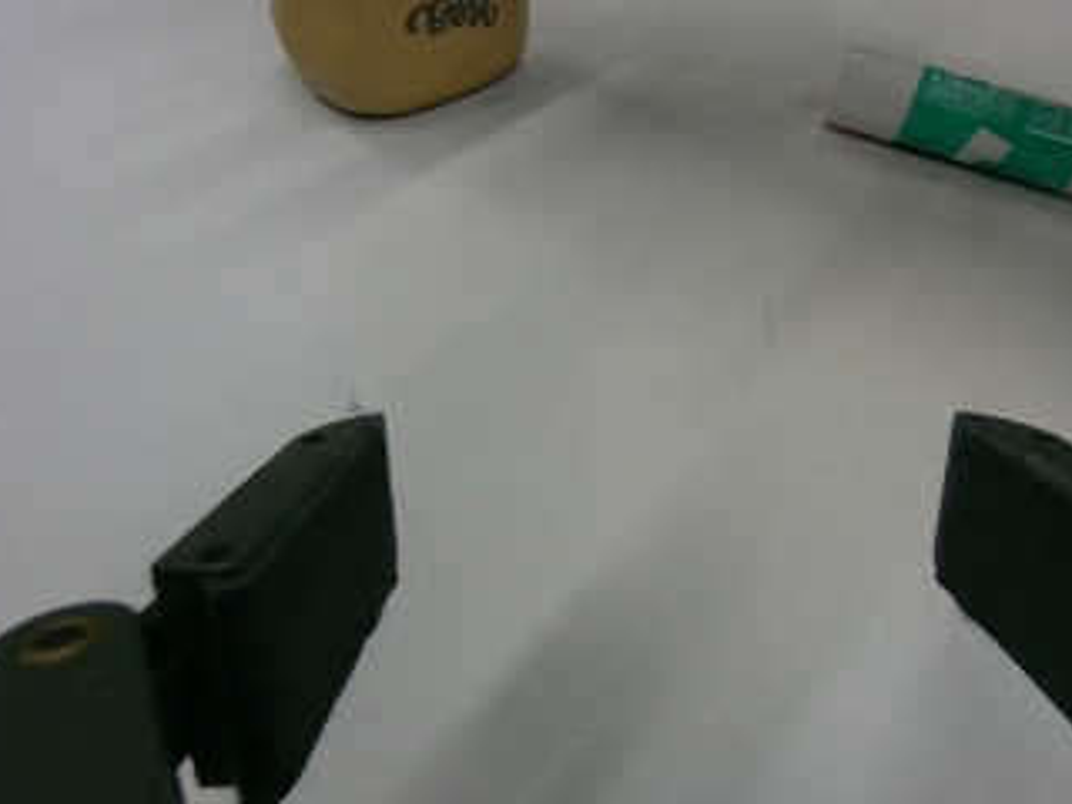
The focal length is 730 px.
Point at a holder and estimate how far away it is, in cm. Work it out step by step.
Pixel: (407, 51)
Opposite edges: (289, 58), (520, 58)
Span in the image = 520 - 289 = 231 px
Actual span ≈ 7.6 cm
Depth = focal length × actual span / span in the image = 730 × 7.6 / 231 = 24.0 cm
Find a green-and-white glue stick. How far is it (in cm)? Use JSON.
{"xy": [986, 125], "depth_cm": 23.3}
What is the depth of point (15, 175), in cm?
21.4
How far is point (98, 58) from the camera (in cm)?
25.4
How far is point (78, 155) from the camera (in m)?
0.22
